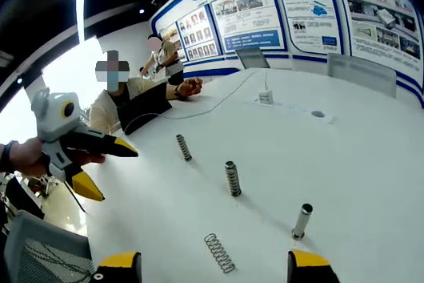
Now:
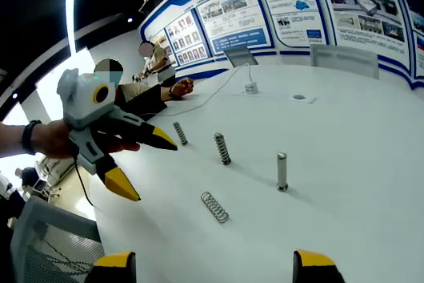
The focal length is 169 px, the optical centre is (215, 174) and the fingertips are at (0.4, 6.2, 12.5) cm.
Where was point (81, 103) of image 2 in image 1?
[51, 118]
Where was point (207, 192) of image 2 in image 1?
[212, 235]
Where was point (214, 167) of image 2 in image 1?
[221, 198]
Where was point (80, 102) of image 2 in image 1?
[50, 117]
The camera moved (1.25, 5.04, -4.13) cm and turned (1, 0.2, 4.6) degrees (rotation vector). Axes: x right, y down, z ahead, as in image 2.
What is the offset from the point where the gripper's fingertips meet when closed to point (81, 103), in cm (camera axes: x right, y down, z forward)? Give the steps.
Match in image 1: (51, 118)
Lens distortion: too large to triangulate
Depth by eye ≈ 13.9 cm
Right of the camera ≈ -15.9 cm
Down from the camera ≈ -8.4 cm
Offset = (right, down, depth) - fingertips = (-15.9, -8.4, 13.9) - (0.4, 6.2, 12.5) = (-16.3, -14.6, 1.4) cm
If I closed now, would that point be between the fingertips? no
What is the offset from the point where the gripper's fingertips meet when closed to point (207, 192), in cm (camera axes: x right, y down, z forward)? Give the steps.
Match in image 1: (212, 235)
Lens distortion: small
Corrected for the turn = (212, 235) rotated by (-1, -0.2, -4.6) degrees = (216, 238)
Parallax in y = 238 - 192 = 46 px
Pixels from centre = 238 - 174 = 64 px
Depth = (focal length × move down - pixels from centre × move ahead) / parallax = (169 × 5.04 - 64 × (-4.13)) / 46 = (851.76 - (-264.32)) / 46 = 1116.08 / 46 = 24.3 cm
Right of the camera = (x - centre x) × depth / focal length = (207 - 215) × 24.3 / 169 = -1.2 cm
Down from the camera = (y - centre y) × depth / focal length = (192 - 174) × 24.3 / 169 = 2.6 cm
Offset = (right, down, depth) - fingertips = (-1.2, 2.6, 24.3) - (0.4, 6.2, 12.5) = (-1.6, -3.6, 11.8) cm
If I closed now, would that point be between the fingertips? no
